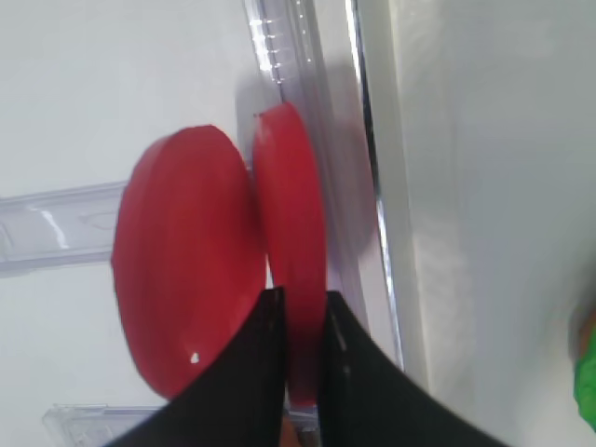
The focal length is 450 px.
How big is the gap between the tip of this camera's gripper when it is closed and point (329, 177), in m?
0.060

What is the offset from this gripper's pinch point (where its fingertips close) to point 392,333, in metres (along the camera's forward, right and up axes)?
(0.072, 0.038, -0.027)

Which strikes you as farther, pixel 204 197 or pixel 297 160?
pixel 204 197

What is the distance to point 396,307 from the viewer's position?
0.186 metres

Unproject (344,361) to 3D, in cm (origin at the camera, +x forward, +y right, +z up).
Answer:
(8.2, 0.8, -2.8)

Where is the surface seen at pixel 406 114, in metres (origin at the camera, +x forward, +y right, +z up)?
(0.152, 0.036, 0.030)

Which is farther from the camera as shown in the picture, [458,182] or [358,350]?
[458,182]

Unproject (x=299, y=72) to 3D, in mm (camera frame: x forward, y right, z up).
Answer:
(153, 0, 44)

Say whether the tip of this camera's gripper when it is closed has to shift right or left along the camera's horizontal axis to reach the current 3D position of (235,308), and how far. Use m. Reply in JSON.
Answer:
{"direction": "left", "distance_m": 0.020}

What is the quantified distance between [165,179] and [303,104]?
0.066 meters

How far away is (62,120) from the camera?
177 mm

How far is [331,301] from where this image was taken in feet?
0.354

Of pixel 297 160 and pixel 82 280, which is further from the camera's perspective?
pixel 82 280

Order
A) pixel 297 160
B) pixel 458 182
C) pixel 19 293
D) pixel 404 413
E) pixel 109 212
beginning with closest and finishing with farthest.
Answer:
pixel 404 413 < pixel 297 160 < pixel 458 182 < pixel 109 212 < pixel 19 293

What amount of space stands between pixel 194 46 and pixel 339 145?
6.0 centimetres

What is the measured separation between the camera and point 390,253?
0.576 ft

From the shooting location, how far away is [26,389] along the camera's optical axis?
254 millimetres

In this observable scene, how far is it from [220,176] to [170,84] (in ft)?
0.158

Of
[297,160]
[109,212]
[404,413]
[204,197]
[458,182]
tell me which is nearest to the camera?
[404,413]

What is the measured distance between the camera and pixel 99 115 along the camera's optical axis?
0.567 feet

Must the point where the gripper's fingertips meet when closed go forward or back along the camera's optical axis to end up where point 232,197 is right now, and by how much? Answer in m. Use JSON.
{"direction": "forward", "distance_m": 0.022}

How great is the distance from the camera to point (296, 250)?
92mm

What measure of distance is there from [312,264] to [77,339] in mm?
186

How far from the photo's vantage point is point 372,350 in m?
0.086

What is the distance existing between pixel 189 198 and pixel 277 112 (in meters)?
0.032

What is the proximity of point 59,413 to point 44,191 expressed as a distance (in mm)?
142

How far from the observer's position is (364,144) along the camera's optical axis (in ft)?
0.523
